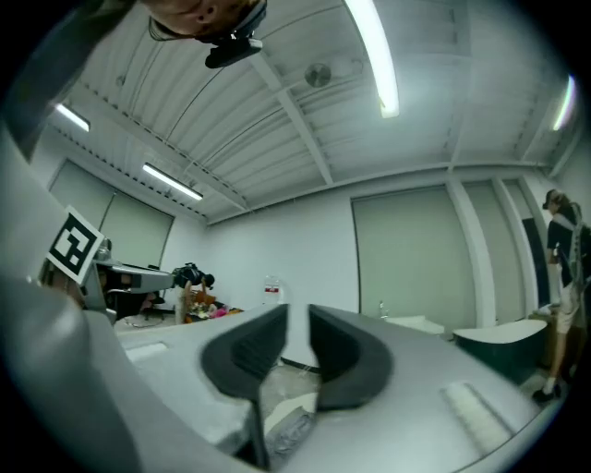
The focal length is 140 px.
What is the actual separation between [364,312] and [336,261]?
0.719 meters

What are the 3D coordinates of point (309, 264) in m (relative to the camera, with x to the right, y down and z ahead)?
(0.184, 0.375, 1.882)

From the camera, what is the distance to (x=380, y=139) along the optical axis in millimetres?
1321

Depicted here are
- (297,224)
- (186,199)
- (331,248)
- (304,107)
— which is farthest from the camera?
(186,199)

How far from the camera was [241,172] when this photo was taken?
1994 millimetres

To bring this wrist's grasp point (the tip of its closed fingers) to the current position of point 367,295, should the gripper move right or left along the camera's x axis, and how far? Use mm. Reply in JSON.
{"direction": "right", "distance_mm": 870}

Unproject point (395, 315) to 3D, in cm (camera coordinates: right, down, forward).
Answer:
(114.6, 90.2, 128.4)

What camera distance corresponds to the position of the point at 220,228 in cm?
326.2

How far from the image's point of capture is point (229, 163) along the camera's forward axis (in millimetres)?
1822

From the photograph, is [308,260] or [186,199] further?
[186,199]

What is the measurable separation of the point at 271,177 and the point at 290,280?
1.600 m

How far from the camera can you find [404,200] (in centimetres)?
165.2

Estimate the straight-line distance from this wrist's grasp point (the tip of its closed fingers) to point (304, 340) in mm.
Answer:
1927

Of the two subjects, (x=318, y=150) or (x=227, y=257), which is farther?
(x=227, y=257)

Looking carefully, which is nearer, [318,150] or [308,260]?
[318,150]

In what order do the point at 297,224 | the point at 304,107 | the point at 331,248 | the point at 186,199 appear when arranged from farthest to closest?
the point at 186,199 → the point at 297,224 → the point at 331,248 → the point at 304,107

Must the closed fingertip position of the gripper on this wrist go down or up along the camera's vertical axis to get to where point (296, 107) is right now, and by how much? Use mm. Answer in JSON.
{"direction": "up", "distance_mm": 1283}

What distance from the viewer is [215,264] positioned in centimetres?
289.6

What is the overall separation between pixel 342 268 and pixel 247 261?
1631 millimetres

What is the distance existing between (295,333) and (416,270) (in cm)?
171.8

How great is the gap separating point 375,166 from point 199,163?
8.566ft

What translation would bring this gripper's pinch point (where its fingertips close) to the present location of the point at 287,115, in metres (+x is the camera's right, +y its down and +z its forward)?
(-0.084, -1.334, 1.074)

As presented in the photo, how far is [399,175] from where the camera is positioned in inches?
64.79

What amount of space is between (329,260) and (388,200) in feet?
3.986

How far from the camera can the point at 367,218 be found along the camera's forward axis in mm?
1837

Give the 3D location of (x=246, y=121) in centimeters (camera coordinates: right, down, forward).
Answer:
(-55.6, -128.3, 123.0)

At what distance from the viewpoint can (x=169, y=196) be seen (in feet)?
8.277
